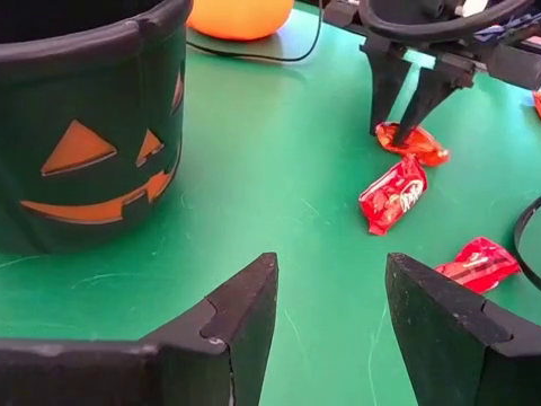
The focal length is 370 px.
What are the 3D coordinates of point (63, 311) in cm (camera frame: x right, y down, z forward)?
(-11.2, 5.9, 20.1)

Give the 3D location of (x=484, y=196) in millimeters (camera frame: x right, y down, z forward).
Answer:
(186, -5, 308)

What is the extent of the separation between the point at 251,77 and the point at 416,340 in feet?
1.170

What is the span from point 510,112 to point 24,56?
1.549 feet

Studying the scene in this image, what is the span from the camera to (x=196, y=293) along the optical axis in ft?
0.713

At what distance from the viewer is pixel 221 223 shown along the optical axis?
0.837 ft

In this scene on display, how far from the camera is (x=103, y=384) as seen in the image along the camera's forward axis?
36 millimetres

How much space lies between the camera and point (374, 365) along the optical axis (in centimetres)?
20.0

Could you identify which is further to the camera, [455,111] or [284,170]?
[455,111]

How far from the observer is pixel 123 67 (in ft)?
0.477

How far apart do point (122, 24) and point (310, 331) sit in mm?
176

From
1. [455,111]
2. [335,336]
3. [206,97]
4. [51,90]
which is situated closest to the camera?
[51,90]

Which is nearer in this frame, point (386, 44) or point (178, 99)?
point (178, 99)

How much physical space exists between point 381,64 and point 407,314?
269 mm

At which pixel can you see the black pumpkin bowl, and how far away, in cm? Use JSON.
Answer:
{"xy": [56, 124], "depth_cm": 14.2}

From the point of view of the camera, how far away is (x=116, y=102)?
0.154 meters

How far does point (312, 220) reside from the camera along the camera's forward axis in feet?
0.874

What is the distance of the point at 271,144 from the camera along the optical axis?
1.048 ft
